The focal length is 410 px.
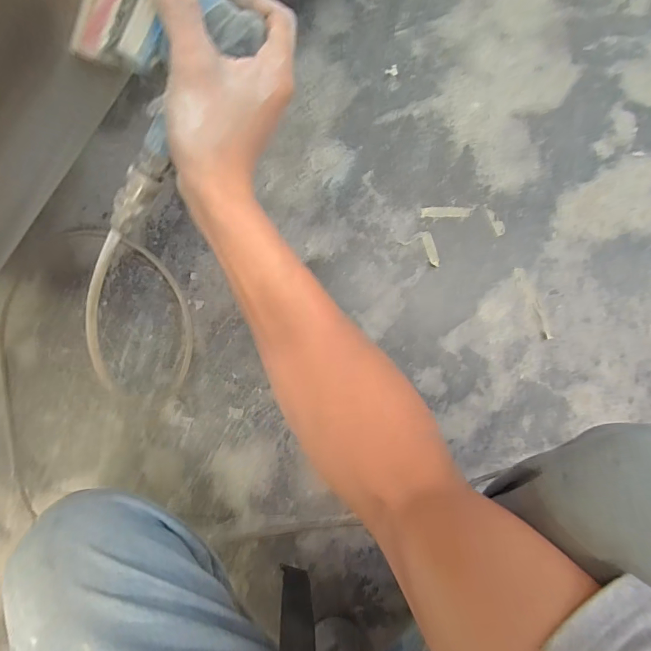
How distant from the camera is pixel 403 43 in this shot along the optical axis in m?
0.605

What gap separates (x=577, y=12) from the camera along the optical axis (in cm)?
56.9

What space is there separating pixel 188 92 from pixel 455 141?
0.464m

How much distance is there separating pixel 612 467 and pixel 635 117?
23.63 inches

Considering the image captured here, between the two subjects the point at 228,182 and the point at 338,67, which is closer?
the point at 228,182

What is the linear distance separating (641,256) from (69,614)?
770mm

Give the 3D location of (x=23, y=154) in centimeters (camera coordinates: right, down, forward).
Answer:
(-19.7, -11.2, 27.9)

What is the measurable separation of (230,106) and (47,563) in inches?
15.60

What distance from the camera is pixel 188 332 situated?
0.637 meters

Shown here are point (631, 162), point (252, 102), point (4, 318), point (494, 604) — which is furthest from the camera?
point (4, 318)

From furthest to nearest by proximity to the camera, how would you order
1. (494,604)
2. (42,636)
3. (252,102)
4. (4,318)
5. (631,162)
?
(4,318), (631,162), (42,636), (252,102), (494,604)

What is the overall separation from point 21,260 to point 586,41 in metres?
0.898

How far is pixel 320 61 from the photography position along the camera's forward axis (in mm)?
618

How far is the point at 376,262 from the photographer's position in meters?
0.603

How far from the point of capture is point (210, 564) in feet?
1.450

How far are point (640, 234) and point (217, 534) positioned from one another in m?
0.757

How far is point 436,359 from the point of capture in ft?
1.950

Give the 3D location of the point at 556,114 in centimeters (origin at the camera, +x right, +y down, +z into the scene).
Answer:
(32.8, -29.7, 57.6)

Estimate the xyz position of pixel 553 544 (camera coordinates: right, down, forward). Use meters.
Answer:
(0.125, 0.120, 0.217)

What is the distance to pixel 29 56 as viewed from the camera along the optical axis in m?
0.253

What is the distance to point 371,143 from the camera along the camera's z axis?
606mm

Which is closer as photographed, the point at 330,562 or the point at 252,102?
the point at 252,102

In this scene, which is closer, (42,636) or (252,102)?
(252,102)
